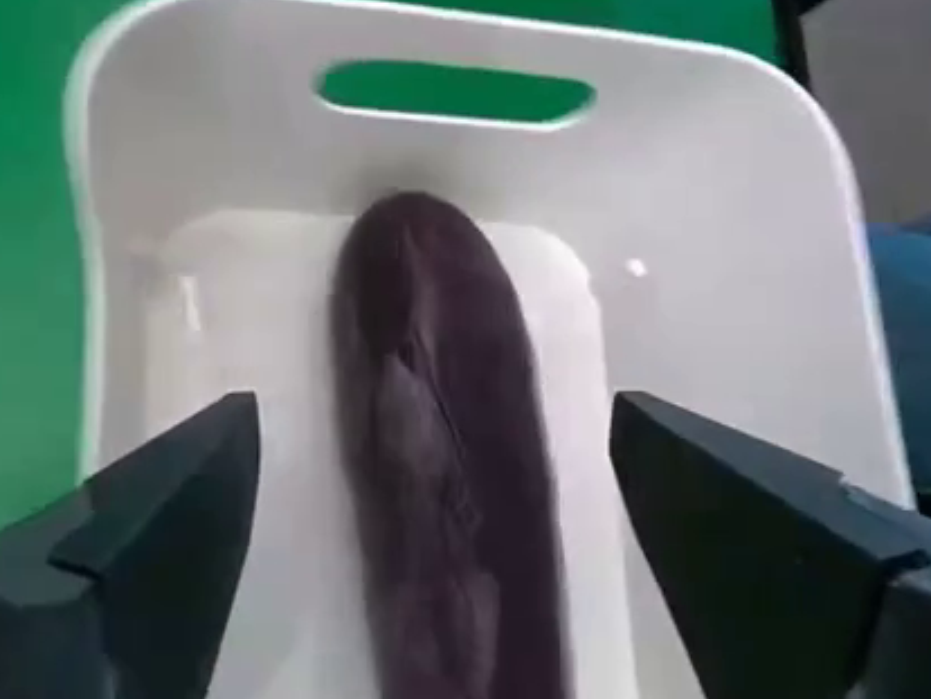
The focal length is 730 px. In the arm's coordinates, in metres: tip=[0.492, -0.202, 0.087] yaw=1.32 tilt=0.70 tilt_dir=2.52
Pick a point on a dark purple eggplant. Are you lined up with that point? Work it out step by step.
Dark purple eggplant: at (439, 414)
Where the gripper would land, going straight down: (320, 474)
Gap right in the picture ≈ 0.018 m
Gap up in the picture ≈ 0.011 m
Picture right, in the arm's axes = (cos(yaw), sin(yaw)) = (cos(1.32), sin(1.32)) = (0.248, 0.969)
Picture up, in the arm's axes = (-sin(yaw), cos(yaw)) = (-0.969, 0.248)
Move = gap right * picture right + gap up * picture up = 0.018 * (0.248, 0.969) + 0.011 * (-0.969, 0.248) = (-0.006, 0.020) m
Goal = tip + move = (0.492, -0.202) + (-0.006, 0.020) = (0.486, -0.182) m
Distance to move = sqrt((-0.006)^2 + 0.020^2) = 0.021 m
Lined up (within 0.02 m)? 0.021 >= 0.02, so no
